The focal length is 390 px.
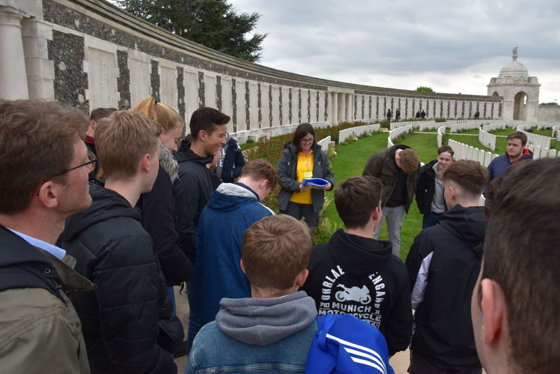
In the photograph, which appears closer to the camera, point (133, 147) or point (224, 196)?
point (133, 147)

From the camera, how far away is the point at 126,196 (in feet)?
7.13

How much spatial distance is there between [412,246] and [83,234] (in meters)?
2.12

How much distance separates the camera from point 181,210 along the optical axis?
3174mm

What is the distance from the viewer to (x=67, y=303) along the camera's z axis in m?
1.35

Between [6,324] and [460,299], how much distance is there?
2.44m

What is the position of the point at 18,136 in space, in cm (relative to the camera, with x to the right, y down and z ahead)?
(-93, -18, 138)

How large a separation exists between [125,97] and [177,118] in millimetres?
8620

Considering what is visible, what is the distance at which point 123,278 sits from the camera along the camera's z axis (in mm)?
1772

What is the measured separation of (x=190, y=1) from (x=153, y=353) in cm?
3310

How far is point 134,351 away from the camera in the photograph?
1.84 metres

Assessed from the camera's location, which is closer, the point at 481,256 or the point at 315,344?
the point at 315,344

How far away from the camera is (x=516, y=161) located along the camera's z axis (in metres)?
5.98

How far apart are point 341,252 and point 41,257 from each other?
5.27ft

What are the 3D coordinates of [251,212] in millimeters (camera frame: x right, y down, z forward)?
(-205, 185, 2781)

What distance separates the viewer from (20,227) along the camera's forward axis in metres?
1.44

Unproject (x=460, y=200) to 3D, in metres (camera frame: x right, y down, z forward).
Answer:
(1.39, 0.10, 2.98)

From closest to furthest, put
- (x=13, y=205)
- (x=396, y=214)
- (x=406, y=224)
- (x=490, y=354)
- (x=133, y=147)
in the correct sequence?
(x=490, y=354) → (x=13, y=205) → (x=133, y=147) → (x=396, y=214) → (x=406, y=224)

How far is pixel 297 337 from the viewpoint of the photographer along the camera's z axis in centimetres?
157

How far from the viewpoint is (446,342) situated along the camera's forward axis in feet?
8.37

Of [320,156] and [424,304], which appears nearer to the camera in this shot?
[424,304]

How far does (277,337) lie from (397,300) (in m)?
1.13

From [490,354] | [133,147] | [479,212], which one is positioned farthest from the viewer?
[479,212]
